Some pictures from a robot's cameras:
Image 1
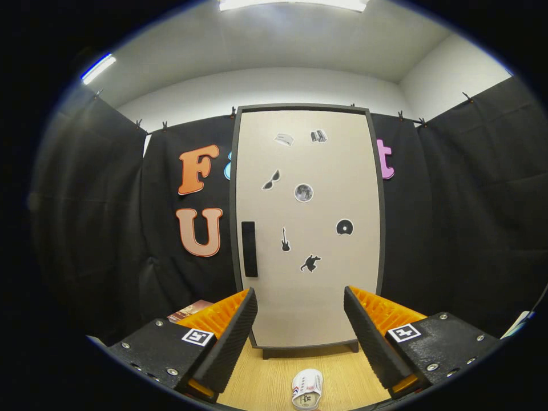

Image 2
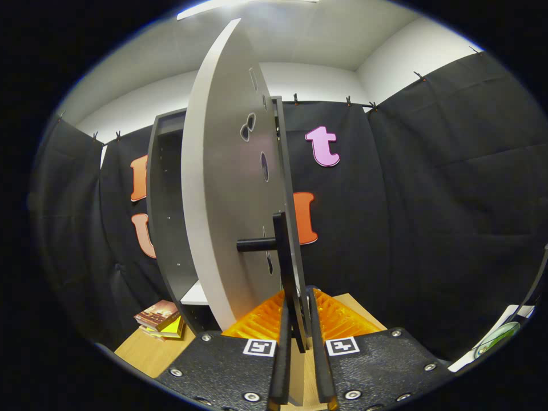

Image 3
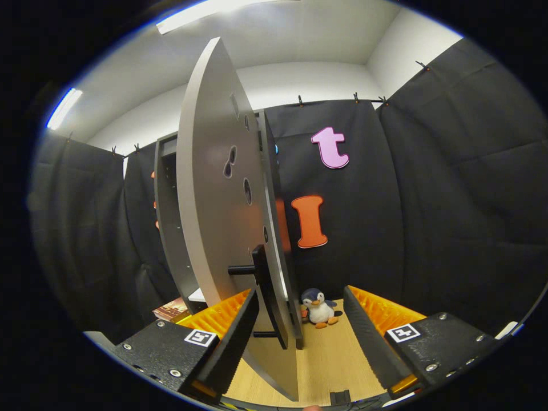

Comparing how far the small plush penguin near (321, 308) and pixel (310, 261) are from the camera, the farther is pixel (310, 261).
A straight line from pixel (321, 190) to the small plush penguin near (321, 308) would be 63.5 cm long.
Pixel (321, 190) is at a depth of 90.6 cm.
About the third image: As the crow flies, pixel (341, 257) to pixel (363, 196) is 37.8 cm.
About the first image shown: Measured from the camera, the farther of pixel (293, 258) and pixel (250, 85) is pixel (250, 85).
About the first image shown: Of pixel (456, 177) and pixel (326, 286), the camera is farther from pixel (456, 177).
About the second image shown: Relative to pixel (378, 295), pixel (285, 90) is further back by 28.8 cm.
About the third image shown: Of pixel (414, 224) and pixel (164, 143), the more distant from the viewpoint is pixel (414, 224).
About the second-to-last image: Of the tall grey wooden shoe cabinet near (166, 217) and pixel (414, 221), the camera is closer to the tall grey wooden shoe cabinet near (166, 217).
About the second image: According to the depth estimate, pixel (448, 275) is 51.3 cm from the camera.
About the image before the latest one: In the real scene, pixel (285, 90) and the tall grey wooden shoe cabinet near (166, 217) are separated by 126.6 cm, point to point.
